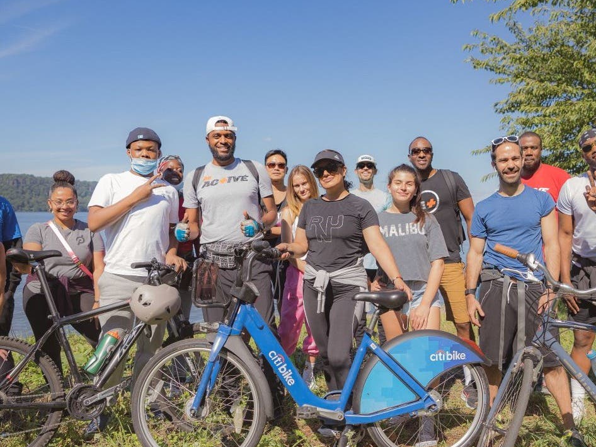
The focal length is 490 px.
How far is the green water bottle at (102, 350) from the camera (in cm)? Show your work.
Endpoints: (116, 330), (87, 374)
True size ≈ 41.1 cm
Size in the image = √((116 - 87)² + (374 - 330)²) = 53 px
Distance from the camera = focal length · true size / size in the image = 490 · 41.1 / 53 = 380.0 cm
